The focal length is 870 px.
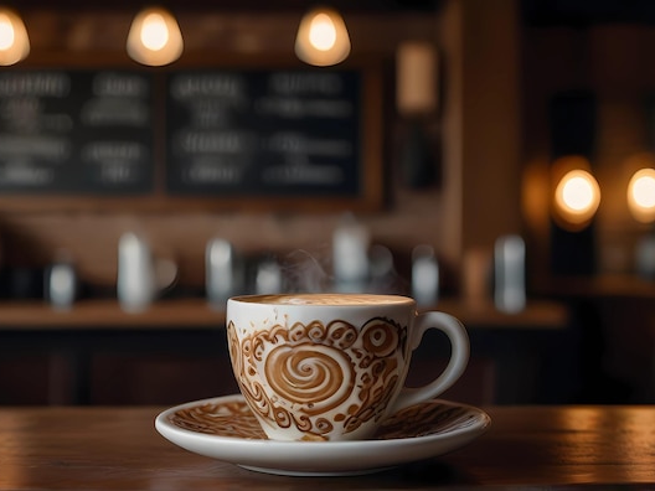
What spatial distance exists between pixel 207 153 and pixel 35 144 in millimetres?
792

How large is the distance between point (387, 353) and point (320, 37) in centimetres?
271

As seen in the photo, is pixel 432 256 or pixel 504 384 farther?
pixel 432 256

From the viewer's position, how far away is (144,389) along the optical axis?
124 inches

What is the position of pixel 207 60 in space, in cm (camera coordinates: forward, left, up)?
(397, 55, 85)

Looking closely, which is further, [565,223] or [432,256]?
[565,223]

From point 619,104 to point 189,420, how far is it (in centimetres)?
538

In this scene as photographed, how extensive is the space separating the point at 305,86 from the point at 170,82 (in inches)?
24.4

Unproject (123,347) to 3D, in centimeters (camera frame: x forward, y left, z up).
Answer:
(313, 74, -37)

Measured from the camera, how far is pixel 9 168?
397cm

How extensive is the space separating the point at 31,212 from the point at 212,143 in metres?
0.90

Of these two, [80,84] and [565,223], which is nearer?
[80,84]

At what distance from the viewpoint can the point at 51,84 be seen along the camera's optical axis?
13.0 feet

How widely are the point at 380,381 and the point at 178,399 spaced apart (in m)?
2.50

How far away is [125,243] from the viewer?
3848 millimetres

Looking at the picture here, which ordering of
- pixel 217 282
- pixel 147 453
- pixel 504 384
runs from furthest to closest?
pixel 217 282 → pixel 504 384 → pixel 147 453

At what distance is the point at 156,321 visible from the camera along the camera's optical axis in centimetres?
311

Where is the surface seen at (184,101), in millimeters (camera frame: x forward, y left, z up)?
(3992, 658, 664)

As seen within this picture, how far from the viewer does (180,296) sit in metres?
3.94

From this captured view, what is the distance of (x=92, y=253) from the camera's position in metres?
4.03

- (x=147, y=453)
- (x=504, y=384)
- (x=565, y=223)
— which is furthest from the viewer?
(x=565, y=223)

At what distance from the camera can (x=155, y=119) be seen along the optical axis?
157 inches

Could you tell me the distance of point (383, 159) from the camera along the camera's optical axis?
13.3 ft
